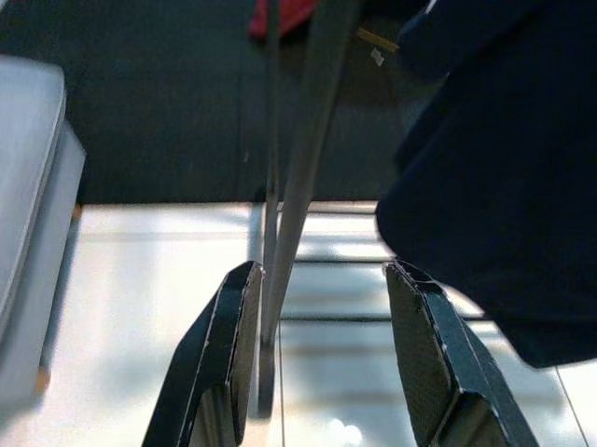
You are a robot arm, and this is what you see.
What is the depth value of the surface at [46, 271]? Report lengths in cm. Approximately 62.0cm.
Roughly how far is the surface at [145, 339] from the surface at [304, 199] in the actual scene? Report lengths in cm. They're about 60.7cm apart.
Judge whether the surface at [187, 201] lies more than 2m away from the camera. no
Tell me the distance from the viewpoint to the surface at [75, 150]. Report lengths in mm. Its depth is about 739mm.
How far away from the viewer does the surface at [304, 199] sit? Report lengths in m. Around 0.250m.
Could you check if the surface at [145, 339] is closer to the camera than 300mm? no
